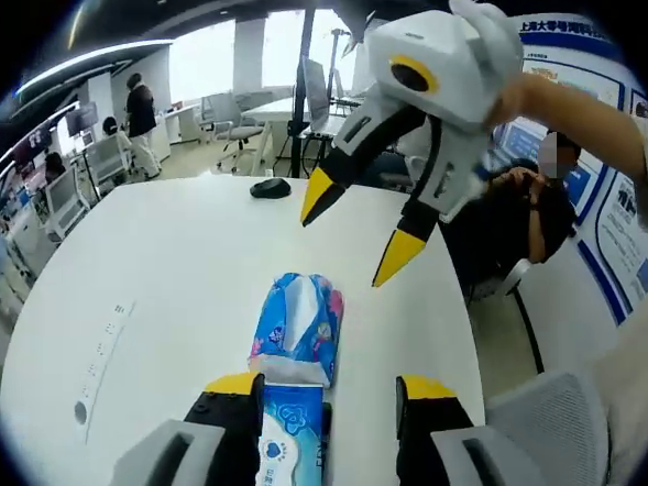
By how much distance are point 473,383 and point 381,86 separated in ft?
1.178

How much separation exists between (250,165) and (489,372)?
9.828ft

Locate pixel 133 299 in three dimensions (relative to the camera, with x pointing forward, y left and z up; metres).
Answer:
(0.299, 0.339, -0.087)

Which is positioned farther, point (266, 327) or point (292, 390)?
point (266, 327)

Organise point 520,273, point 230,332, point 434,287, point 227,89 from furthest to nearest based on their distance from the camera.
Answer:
point 227,89 > point 520,273 > point 434,287 > point 230,332

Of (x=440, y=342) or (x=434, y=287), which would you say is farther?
(x=434, y=287)

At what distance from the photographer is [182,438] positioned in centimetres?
4.3

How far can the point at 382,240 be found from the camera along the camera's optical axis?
449mm

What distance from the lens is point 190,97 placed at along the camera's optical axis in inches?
124.27

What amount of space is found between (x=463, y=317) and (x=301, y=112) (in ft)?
2.450

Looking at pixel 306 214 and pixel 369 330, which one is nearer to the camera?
pixel 306 214

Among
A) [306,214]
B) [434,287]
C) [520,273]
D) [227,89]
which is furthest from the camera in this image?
[227,89]

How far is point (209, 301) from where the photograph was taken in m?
0.315

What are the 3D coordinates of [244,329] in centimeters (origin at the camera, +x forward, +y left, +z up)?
(28.8, 10.9, -11.5)

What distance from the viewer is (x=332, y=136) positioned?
0.673 meters

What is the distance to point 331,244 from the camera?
1.407ft

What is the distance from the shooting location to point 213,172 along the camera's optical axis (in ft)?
8.361

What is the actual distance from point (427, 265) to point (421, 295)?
0.077m

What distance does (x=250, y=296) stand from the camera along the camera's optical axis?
0.330 meters

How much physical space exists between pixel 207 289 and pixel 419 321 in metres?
0.334

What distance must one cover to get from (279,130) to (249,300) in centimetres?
268.8

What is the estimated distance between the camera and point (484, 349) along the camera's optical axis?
3.298 ft

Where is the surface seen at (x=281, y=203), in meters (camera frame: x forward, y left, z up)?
(0.528, 0.099, 0.091)
